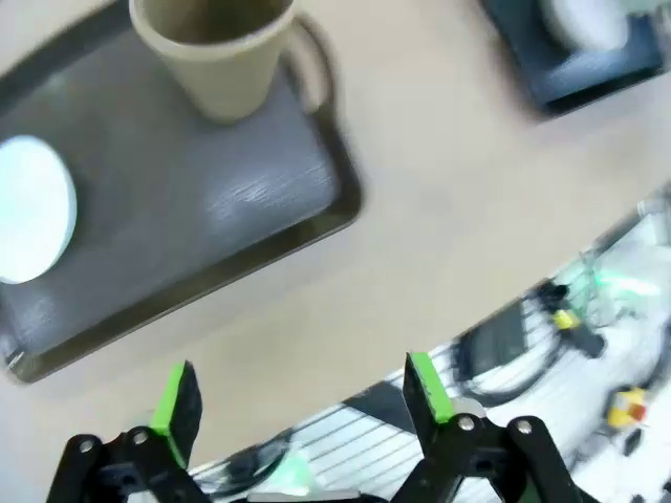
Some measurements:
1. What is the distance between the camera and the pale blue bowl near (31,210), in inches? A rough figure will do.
Somewhere near 10in.
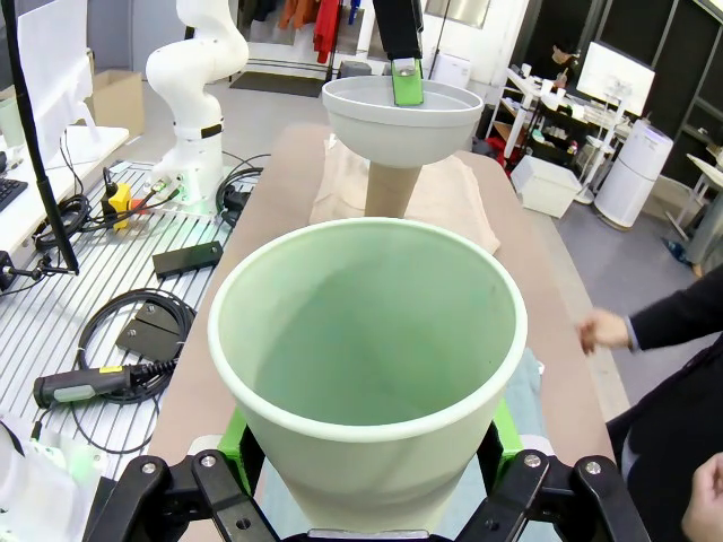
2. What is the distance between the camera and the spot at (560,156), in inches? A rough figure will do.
Somewhere near 108in.
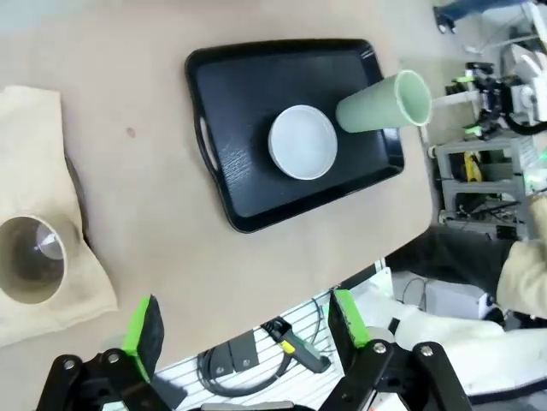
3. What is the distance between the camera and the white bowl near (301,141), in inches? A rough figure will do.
Somewhere near 18in.
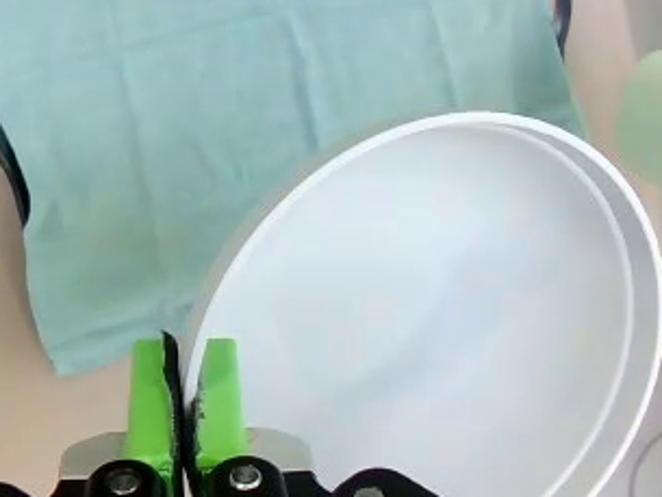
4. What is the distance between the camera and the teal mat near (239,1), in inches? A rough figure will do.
Somewhere near 19in.
